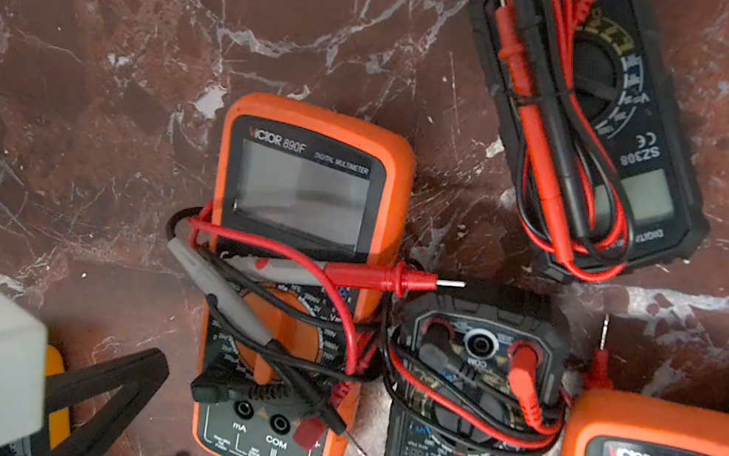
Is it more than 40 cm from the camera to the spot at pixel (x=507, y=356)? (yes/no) no
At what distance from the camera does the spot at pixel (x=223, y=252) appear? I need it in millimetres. The camera is 229 mm from the spot at pixel (x=223, y=252).
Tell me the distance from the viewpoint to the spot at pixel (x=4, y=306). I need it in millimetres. Approximately 131 mm.
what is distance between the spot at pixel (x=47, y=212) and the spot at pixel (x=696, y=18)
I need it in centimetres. They're about 37.5 cm apart.
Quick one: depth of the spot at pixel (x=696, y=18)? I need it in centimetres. It's roughly 17.9 cm from the lens.
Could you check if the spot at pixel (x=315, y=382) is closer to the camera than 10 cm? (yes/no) no
